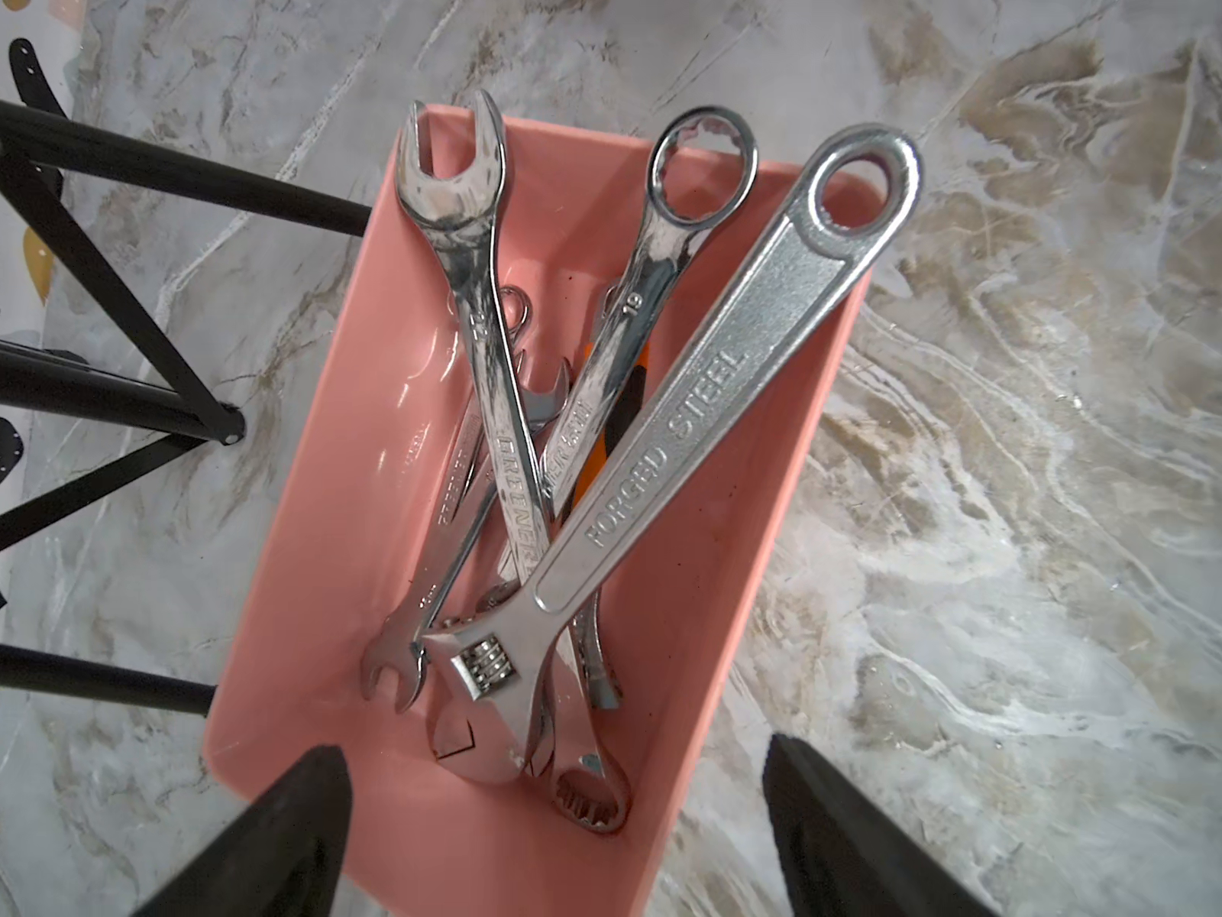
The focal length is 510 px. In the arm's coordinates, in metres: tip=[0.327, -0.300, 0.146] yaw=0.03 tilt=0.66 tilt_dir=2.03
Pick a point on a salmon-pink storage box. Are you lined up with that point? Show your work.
Salmon-pink storage box: pixel (462, 848)
Where the gripper would land if lowered straight down: (654, 639)
Gap right in the image ≈ -0.058 m
Gap up in the image ≈ -0.056 m
Image right, in the arm's axes = (cos(yaw), sin(yaw)) = (cos(0.03), sin(0.03)) = (1.000, 0.030)
Image up, in the arm's axes = (-sin(yaw), cos(yaw)) = (-0.030, 1.000)
Move = gap right · image right + gap up · image up = -0.058 · (1.000, 0.030) + (-0.056) · (-0.030, 1.000) = (-0.056, -0.058) m
Goal = tip + move = (0.327, -0.300) + (-0.056, -0.058) = (0.271, -0.358) m
Length of the move = √((-0.056)² + (-0.058)²) = 0.081 m
Lined up (within 0.02 m)? 0.081 ≥ 0.02, so no
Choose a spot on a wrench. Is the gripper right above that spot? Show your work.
Wrench: pixel (808, 259)
Where the gripper would land if lowered straight down: (654, 639)
Gap right in the image ≈ 0.053 m
Gap up in the image ≈ 0.104 m
Image right, in the arm's axes = (cos(yaw), sin(yaw)) = (cos(0.03), sin(0.03)) = (1.000, 0.030)
Image up, in the arm's axes = (-sin(yaw), cos(yaw)) = (-0.030, 1.000)
Move = gap right · image right + gap up · image up = 0.053 · (1.000, 0.030) + 0.104 · (-0.030, 1.000) = (0.050, 0.106) m
Goal = tip + move = (0.327, -0.300) + (0.050, 0.106) = (0.377, -0.194) m
Length of the move = √(0.050² + 0.106²) = 0.117 m
Lined up (within 0.02 m)? 0.117 ≥ 0.02, so no
